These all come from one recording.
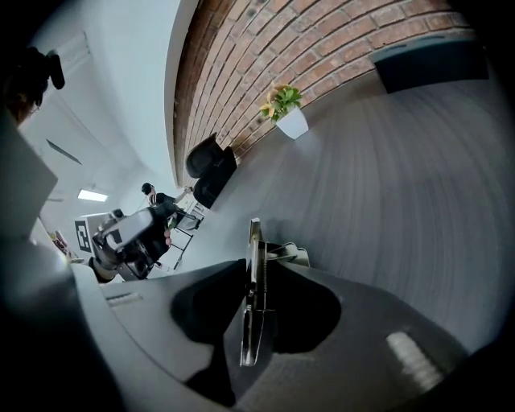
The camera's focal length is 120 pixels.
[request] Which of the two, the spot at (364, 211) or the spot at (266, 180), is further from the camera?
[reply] the spot at (266, 180)
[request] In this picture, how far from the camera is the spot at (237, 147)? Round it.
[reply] roughly 35 in
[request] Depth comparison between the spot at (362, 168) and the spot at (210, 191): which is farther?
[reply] the spot at (210, 191)
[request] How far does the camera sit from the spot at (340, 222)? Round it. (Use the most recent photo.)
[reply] roughly 4 in
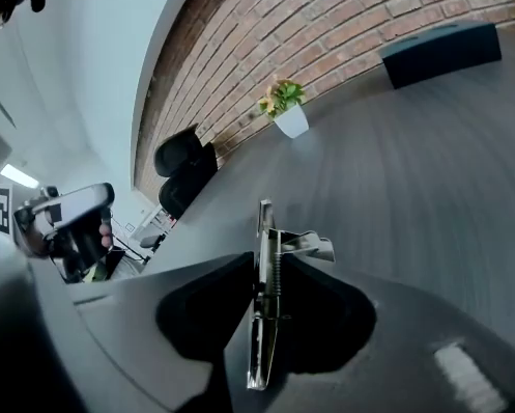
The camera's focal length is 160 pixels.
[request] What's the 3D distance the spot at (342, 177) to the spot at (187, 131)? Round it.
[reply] roughly 28 in
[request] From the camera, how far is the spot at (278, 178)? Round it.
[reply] roughly 11 in
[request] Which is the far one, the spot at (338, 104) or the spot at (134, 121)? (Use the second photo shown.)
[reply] the spot at (134, 121)
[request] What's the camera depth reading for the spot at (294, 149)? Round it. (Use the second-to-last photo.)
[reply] roughly 11 in
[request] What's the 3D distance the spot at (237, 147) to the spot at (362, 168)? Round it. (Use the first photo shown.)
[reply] roughly 36 in
